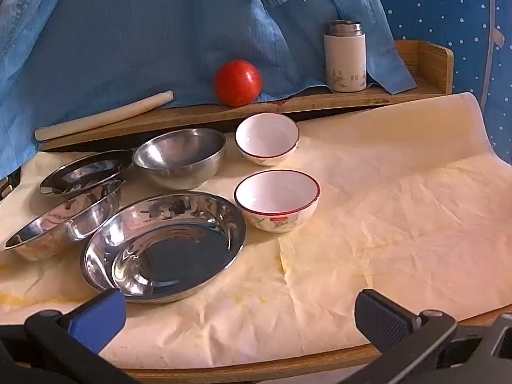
Operator: Is the tomato at pixel column 237, row 88 wider than a width of 20cm? Answer yes or no.
Robot: no
Operator: If the robot picked up the tomato at pixel column 237, row 88, would it need to carry it left or right to reach the crinkled paper cover at pixel column 405, row 218?
Robot: right
Operator: Seen from the wrist camera, is moving the tomato at pixel column 237, row 88 toward the flask at pixel column 345, row 56 a move to the right or to the left?
Robot: right
Operator: Please state whether the tomato at pixel column 237, row 88 is down or up from the crinkled paper cover at pixel column 405, row 218 in the image frame.
Robot: up
Operator: To reach the flask at pixel column 345, row 56, which vertical direction in the picture must the crinkled paper cover at pixel column 405, row 218 travel?
Robot: up
